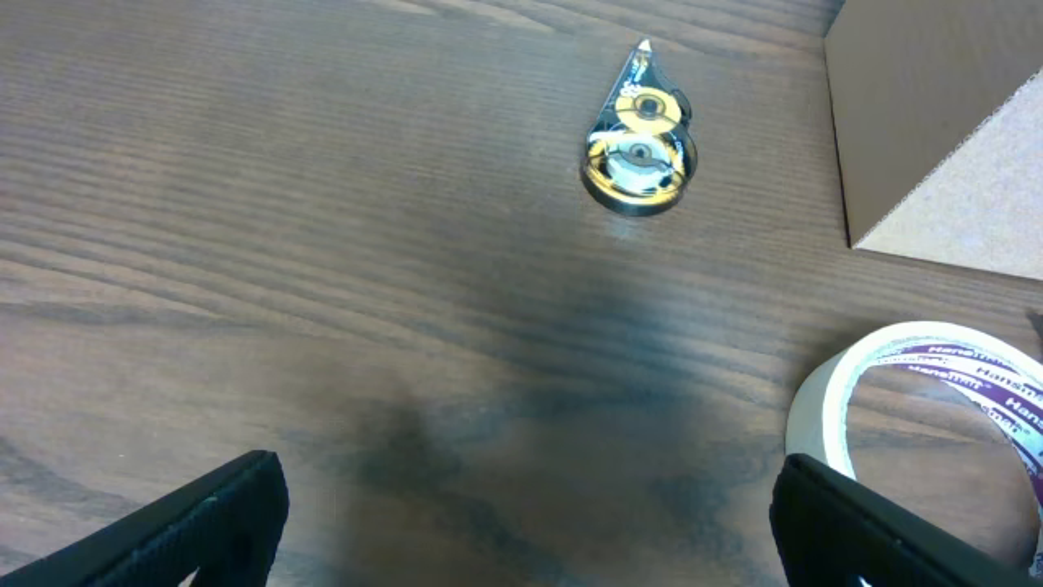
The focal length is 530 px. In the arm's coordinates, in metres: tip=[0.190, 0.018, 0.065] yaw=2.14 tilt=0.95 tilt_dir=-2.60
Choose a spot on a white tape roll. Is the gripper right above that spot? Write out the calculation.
White tape roll: pixel (947, 351)
Where the gripper would land: (511, 521)
Error right in the picture ~ 0.144 m
Error up in the picture ~ 0.053 m
Picture right, in the arm's axes = (cos(yaw), sin(yaw)) = (cos(2.14), sin(2.14)) = (-0.539, 0.842)
Picture up, in the arm's axes = (-sin(yaw), cos(yaw)) = (-0.842, -0.539)
Move = error right * picture right + error up * picture up = 0.144 * (-0.539, 0.842) + 0.053 * (-0.842, -0.539) = (-0.122, 0.093) m
New position = tip + move = (0.190, 0.018) + (-0.122, 0.093) = (0.068, 0.111) m
Distance to move = sqrt((-0.122)**2 + 0.093**2) = 0.153 m
Lined up (within 0.02 m)? 0.153 >= 0.02, so no
